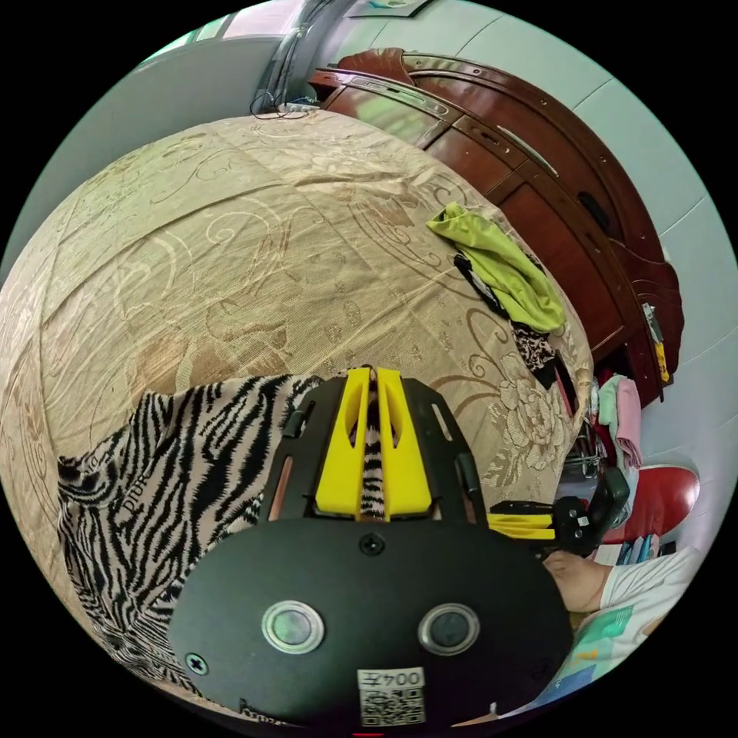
Checking: how far is pixel x=403, y=201 from pixel x=434, y=285 in cm? Leave out the unit.
29.6

Pixel x=403, y=201 is how far from the camera in cm? Leave out the unit.
46.2

How far does pixel x=555, y=483 lie from the point of view of this shot in cm? Leave out the unit.
35.6

Estimate how far from the lens pixel x=434, y=285 is. (Unit: cm) Leave out the unit.
39.2

